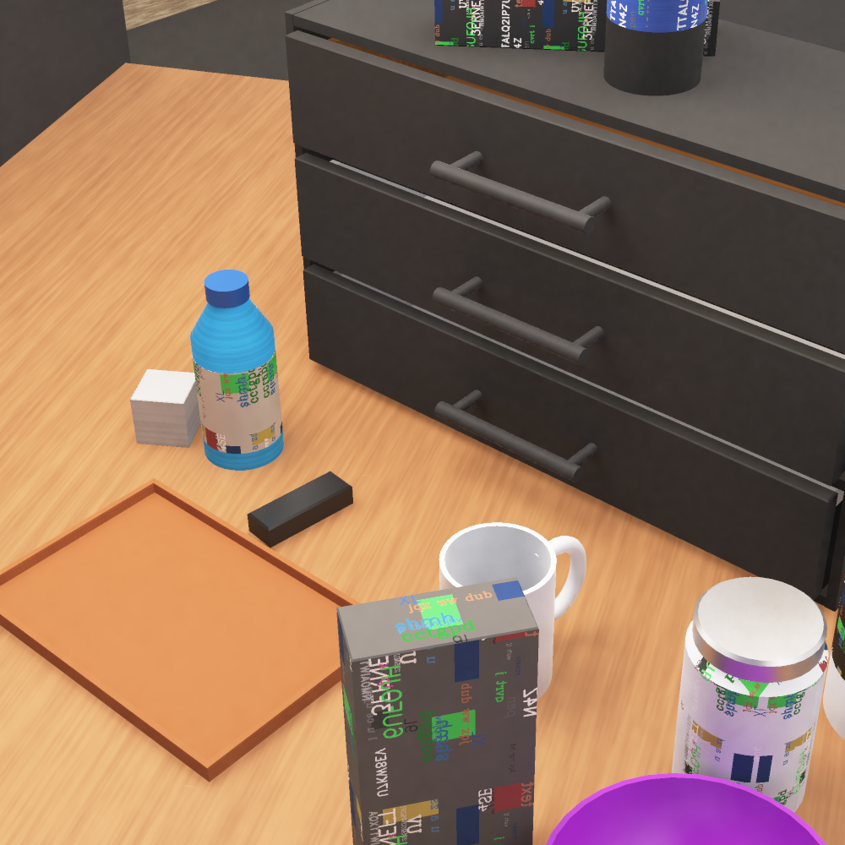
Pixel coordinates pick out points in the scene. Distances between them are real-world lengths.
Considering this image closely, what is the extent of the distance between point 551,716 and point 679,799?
0.378ft

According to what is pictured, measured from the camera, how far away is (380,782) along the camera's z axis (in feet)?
2.48

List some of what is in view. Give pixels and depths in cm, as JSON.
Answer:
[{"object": "bottle", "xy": [236, 376], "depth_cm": 106.6}]

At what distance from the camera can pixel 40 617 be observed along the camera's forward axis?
3.235 ft

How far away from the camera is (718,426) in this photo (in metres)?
0.96

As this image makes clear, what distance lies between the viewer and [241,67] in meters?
3.85

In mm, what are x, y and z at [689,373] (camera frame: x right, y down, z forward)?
(164, -30, 955)

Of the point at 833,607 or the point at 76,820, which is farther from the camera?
the point at 833,607

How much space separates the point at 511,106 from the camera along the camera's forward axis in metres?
0.96

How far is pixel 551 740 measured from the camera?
2.938 feet

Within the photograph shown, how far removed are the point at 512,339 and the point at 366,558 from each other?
0.18 m

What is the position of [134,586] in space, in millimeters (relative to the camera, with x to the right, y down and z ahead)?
(-187, 106, 1009)

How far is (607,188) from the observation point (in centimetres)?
93.1

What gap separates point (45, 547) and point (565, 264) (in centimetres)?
38.9

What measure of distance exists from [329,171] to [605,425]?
0.27m

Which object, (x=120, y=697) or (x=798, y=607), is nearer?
(x=798, y=607)

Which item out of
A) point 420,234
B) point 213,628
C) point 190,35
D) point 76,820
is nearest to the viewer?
point 76,820

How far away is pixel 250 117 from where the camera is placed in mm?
1610
